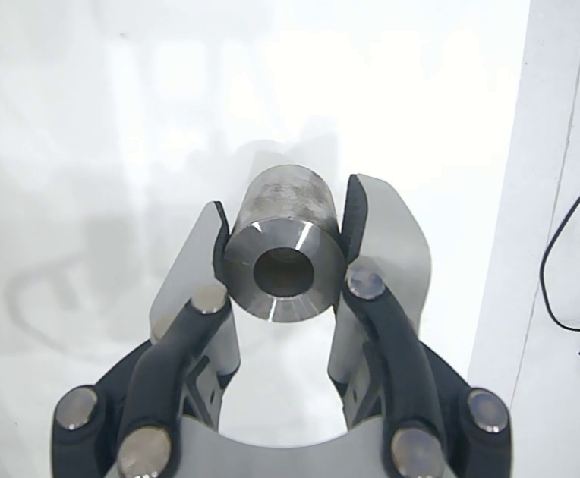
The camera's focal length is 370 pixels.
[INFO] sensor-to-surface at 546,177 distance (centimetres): 74.7
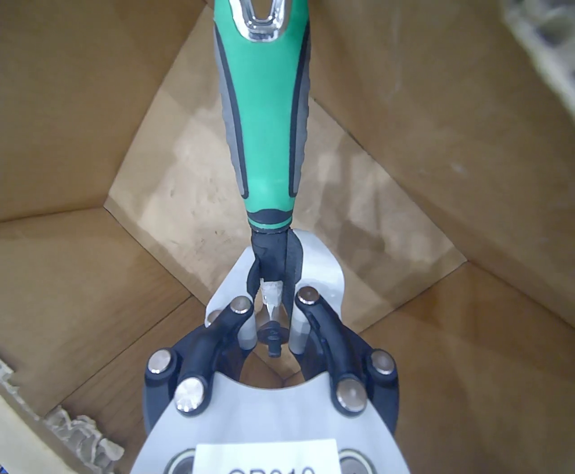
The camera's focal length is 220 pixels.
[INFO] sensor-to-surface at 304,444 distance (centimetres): 4.9
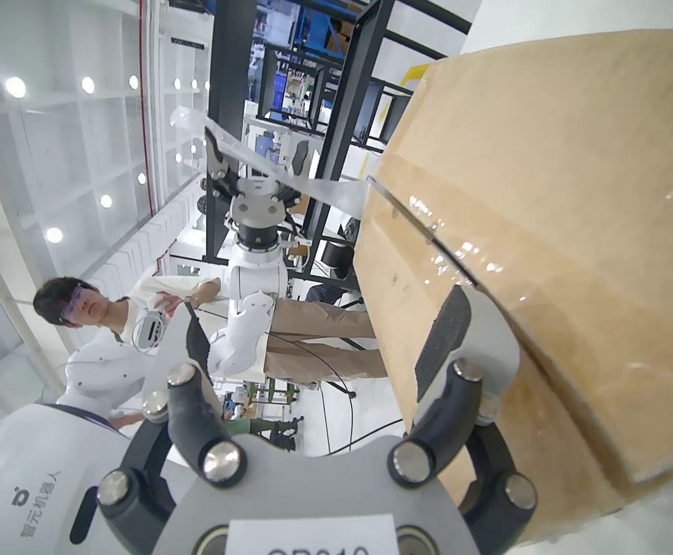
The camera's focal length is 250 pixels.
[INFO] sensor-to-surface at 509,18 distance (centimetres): 34.2
